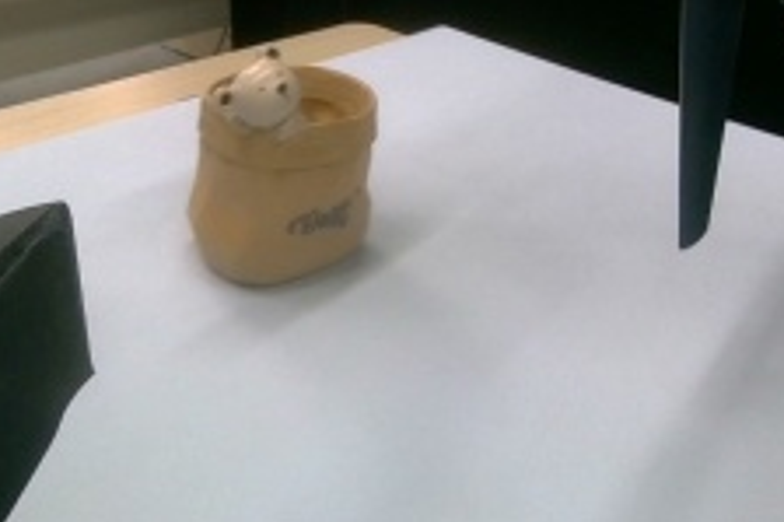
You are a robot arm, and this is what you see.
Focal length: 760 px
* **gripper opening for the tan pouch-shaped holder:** 7.2 centimeters
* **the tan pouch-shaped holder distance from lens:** 30.9 centimeters
